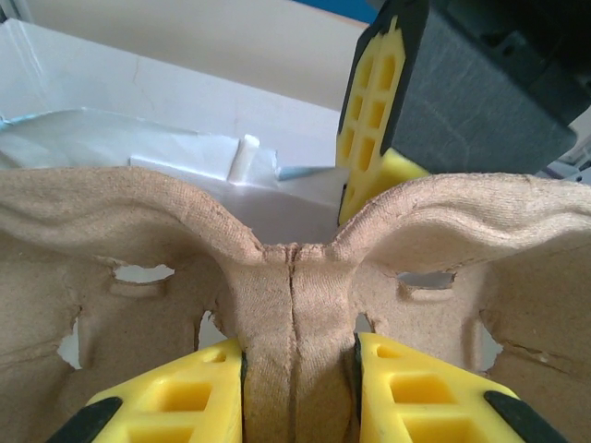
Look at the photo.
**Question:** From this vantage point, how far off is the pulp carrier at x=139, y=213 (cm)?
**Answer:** ~8.4 cm.

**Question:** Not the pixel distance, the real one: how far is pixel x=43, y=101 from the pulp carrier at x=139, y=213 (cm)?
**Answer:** ~53.3 cm.

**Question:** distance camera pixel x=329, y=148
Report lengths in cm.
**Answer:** ~55.4 cm.

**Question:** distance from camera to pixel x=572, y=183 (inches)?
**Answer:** ~3.6 in.

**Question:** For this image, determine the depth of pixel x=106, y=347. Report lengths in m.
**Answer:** ~0.107 m.

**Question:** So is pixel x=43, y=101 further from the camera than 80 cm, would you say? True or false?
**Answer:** False.

